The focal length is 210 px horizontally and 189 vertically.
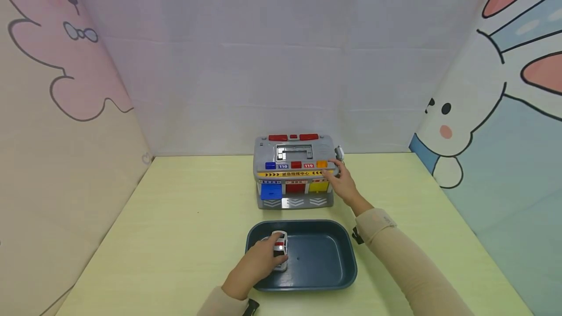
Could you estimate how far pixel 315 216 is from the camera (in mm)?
598

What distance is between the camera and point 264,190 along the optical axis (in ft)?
1.801

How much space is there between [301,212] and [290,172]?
0.145 meters

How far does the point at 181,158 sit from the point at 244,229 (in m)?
0.444

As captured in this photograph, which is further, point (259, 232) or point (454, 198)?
point (454, 198)

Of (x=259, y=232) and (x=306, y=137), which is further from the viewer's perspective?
(x=306, y=137)

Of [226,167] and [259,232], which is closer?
[259,232]

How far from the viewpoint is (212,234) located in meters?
0.565

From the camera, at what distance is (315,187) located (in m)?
0.640

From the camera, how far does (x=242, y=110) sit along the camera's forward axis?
2.117 ft

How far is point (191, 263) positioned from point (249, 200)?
0.231 metres

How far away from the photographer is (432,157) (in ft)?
2.286

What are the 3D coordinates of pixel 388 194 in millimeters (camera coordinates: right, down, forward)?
(327, 124, 647)

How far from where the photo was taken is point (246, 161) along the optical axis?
0.837 meters

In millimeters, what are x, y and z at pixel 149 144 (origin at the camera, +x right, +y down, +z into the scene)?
(-472, -52, 746)

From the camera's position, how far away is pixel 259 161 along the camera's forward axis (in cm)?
57.7

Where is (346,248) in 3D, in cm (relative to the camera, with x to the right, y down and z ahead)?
(15.4, 24.0, 50.2)

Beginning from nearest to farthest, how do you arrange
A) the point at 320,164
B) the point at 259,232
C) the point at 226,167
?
the point at 259,232 → the point at 320,164 → the point at 226,167

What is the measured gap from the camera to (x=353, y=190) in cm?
51.0

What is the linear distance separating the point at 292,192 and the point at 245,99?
0.346 m

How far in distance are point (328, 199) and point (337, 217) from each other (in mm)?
66

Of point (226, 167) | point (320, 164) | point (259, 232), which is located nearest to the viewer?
point (259, 232)

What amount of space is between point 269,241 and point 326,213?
0.721 ft
